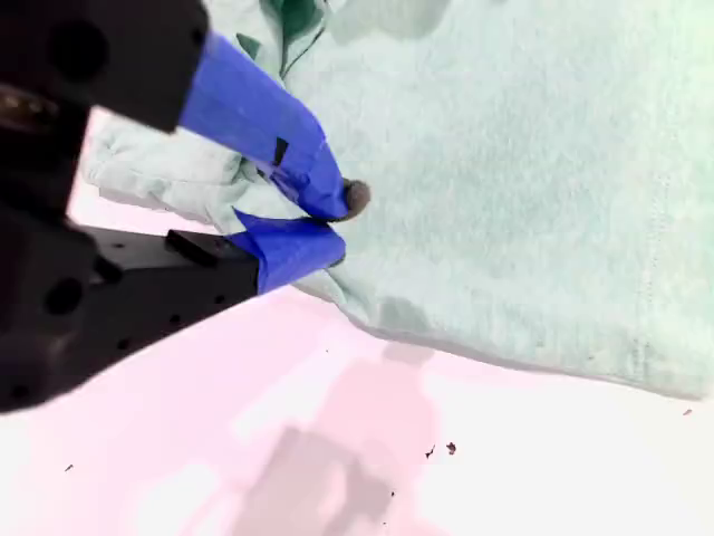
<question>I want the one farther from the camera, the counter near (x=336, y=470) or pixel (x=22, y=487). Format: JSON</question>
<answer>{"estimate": "pixel (x=22, y=487)"}</answer>
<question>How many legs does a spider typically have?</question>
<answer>Eight legs</answer>
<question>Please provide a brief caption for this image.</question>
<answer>Robotic gripper handling pale fabric</answer>
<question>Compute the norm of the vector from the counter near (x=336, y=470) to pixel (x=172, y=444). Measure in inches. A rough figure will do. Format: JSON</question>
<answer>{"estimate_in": 3}</answer>
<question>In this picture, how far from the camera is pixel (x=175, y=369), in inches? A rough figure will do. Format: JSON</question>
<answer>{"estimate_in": 7}</answer>
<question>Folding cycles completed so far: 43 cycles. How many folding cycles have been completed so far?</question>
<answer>43 cycles</answer>
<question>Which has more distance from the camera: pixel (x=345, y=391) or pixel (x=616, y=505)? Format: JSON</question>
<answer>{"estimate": "pixel (x=345, y=391)"}</answer>
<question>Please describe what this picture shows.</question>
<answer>A dark robotic gripper with blue-covered fingertips is positioned at a pale green-blue piece of fabric lying on a whitish surface scattered with a few small dark specks.</answer>
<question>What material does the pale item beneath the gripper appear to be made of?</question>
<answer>It appears to be made of woven or knitted fabric.</answer>
